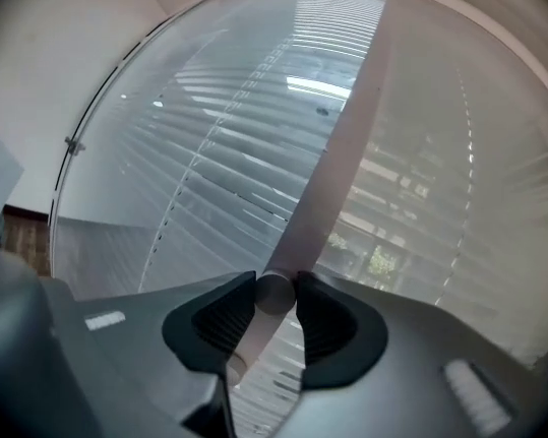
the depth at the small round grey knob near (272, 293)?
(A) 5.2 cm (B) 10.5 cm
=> (B)
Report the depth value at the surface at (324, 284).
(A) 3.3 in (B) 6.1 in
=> (A)
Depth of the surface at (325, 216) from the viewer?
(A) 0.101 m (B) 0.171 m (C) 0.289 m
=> (A)
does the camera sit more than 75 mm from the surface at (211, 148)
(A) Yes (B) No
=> (A)
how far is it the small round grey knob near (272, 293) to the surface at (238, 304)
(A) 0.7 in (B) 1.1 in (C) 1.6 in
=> (B)
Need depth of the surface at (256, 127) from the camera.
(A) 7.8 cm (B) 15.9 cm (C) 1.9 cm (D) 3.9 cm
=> (B)
